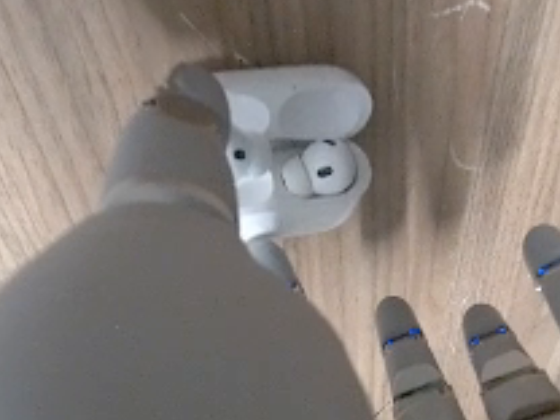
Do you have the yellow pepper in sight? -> no
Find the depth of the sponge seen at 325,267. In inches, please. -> I can't see the sponge here.
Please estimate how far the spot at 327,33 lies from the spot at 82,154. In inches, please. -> It comes to 3.1 inches.
